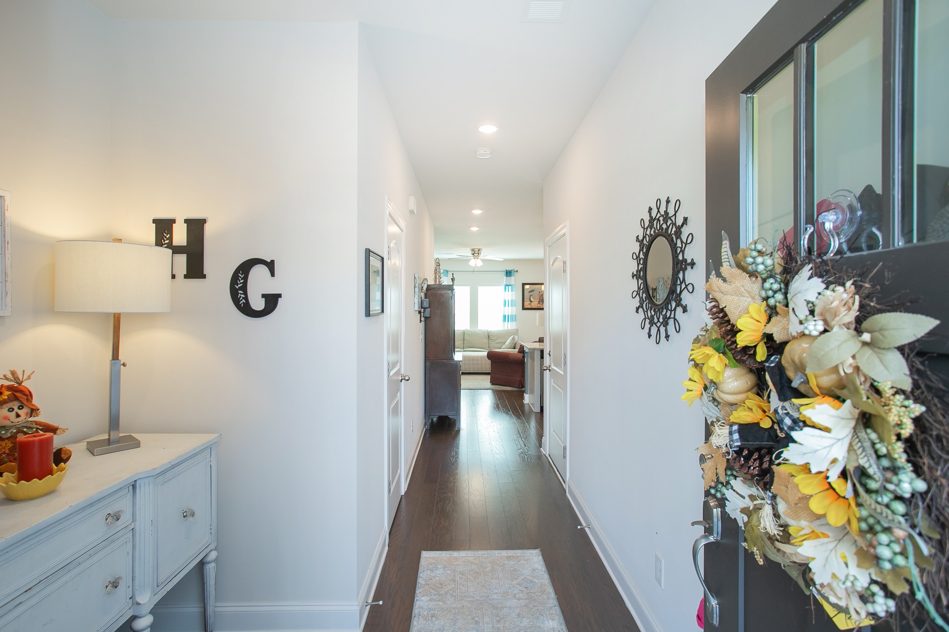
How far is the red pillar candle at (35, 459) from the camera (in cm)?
122.7
